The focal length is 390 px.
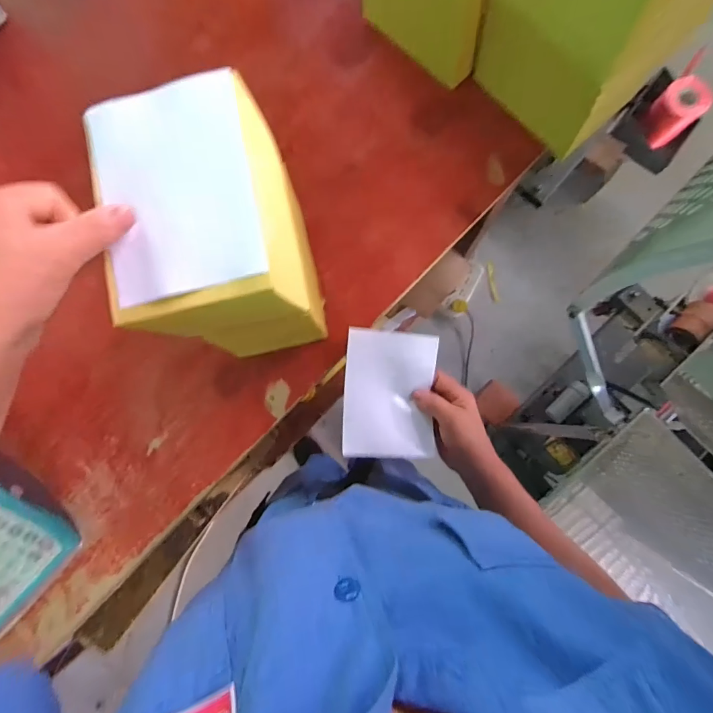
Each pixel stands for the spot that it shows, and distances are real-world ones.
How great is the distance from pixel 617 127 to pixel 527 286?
1.694ft

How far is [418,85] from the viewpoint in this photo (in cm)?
48.9

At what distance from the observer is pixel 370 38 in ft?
1.67

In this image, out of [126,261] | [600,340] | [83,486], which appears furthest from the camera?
[600,340]

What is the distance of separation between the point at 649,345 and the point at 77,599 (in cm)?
137.9

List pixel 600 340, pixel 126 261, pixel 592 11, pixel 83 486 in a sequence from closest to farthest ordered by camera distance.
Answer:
pixel 126 261
pixel 592 11
pixel 83 486
pixel 600 340

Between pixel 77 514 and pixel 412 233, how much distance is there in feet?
1.77

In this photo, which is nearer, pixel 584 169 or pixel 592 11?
pixel 592 11

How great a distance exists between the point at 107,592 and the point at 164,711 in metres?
0.37

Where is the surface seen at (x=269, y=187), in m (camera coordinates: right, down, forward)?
(-0.078, -0.151, 0.349)

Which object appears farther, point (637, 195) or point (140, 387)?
point (637, 195)

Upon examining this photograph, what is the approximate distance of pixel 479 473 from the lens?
0.45m

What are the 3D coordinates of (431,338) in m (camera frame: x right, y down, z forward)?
(0.090, -0.021, 0.471)

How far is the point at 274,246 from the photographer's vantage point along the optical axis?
35.7cm

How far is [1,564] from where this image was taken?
1.428ft

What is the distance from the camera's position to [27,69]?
1.820ft

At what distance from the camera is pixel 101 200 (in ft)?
0.92

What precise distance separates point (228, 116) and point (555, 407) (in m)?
0.98

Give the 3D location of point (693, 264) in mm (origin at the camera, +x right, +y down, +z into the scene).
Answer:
(970, -266, 1127)

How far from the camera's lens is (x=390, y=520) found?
292 mm

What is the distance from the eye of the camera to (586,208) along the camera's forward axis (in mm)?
1293

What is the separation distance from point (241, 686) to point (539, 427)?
0.94 meters
